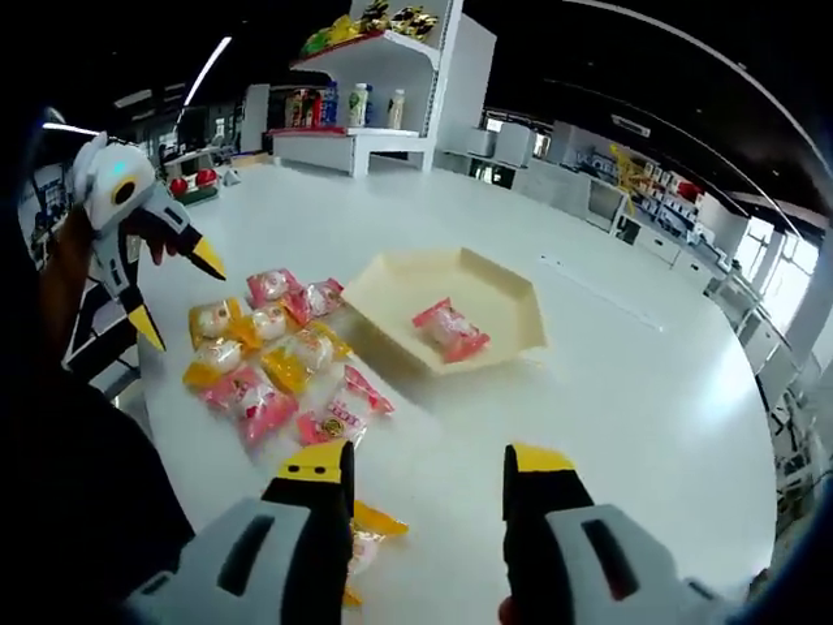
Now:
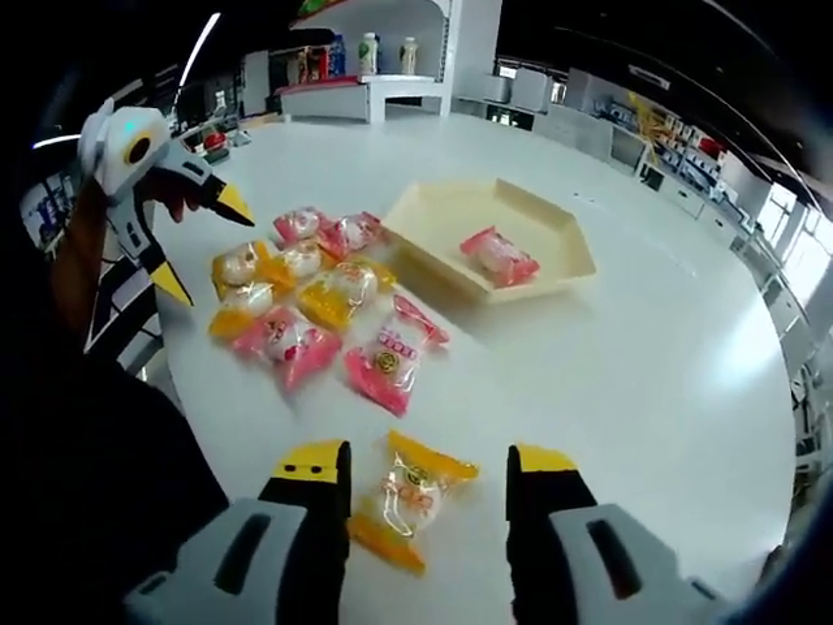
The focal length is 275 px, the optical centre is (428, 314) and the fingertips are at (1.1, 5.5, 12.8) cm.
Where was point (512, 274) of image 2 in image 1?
[460, 348]
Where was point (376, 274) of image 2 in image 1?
[333, 343]
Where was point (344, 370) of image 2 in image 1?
[297, 431]
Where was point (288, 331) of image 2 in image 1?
[250, 391]
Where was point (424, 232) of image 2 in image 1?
[383, 303]
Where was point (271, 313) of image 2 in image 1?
[238, 370]
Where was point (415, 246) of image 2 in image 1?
[369, 321]
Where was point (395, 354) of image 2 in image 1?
[340, 422]
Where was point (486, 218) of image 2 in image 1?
[444, 288]
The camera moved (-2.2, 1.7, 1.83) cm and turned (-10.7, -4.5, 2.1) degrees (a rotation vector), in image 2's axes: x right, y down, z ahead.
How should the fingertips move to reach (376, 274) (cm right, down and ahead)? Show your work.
Match in image 1: (333, 343)
Lens distortion: too large to triangulate
Depth ≈ 20.5 cm
Right of the camera = (x - centre x) * depth / focal length = (376 - 428) * 20.5 / 275 = -3.9 cm
Down from the camera = (y - centre y) * depth / focal length = (274 - 314) * 20.5 / 275 = -3.0 cm
Offset = (right, down, depth) - fingertips = (-3.9, -3.0, 20.5) - (1.1, 5.5, 12.8) = (-5.0, -8.5, 7.7) cm
Between the fingers? no
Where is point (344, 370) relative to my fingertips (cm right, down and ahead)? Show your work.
Match in image 1: (297, 431)
Lens distortion: too large to triangulate
Depth ≈ 16.9 cm
Right of the camera ≈ -5.4 cm
Down from the camera ≈ 3.6 cm
Offset = (right, down, depth) - fingertips = (-5.4, 3.6, 16.9) - (1.1, 5.5, 12.8) = (-6.5, -1.9, 4.1) cm
Between the fingers? no
